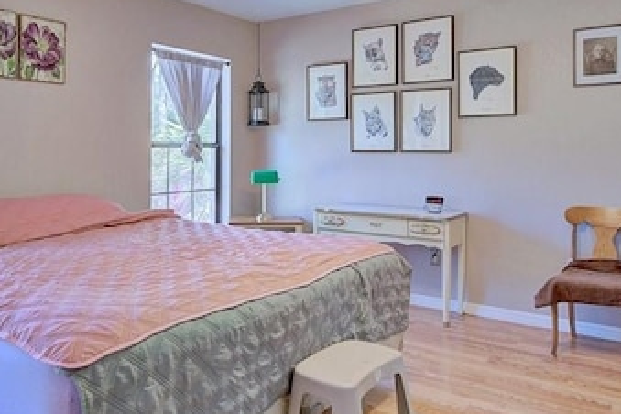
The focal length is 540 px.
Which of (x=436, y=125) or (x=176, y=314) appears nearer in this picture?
(x=176, y=314)

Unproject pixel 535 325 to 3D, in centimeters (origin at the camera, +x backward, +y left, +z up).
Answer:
(-406, -157, -81)

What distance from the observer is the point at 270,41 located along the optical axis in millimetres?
5063

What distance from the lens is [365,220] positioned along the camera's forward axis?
167 inches

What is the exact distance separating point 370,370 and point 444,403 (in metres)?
0.97

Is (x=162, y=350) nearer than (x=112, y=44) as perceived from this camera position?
Yes

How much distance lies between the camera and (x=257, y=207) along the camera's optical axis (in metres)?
5.29

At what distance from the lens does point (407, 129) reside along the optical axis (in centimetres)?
445

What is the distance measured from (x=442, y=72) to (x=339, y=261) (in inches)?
89.7

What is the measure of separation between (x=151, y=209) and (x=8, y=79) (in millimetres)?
1301

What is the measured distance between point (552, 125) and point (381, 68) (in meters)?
1.37

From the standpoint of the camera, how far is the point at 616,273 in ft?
11.4

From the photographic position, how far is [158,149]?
14.1 ft

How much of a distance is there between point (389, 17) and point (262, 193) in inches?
74.9

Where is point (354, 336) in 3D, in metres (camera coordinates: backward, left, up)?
(-2.55, -0.19, -0.58)

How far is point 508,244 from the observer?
414 cm

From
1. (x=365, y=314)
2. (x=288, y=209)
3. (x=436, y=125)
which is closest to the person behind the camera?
(x=365, y=314)

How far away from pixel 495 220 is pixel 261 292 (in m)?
2.63

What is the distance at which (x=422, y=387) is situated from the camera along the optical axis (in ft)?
9.81

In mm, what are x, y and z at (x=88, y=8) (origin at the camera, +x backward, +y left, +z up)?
(-3543, 1569, 1406)

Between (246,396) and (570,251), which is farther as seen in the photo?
(570,251)

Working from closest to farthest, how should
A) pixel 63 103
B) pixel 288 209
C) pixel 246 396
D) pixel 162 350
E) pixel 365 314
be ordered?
1. pixel 162 350
2. pixel 246 396
3. pixel 365 314
4. pixel 63 103
5. pixel 288 209

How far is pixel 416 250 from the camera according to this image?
14.9ft
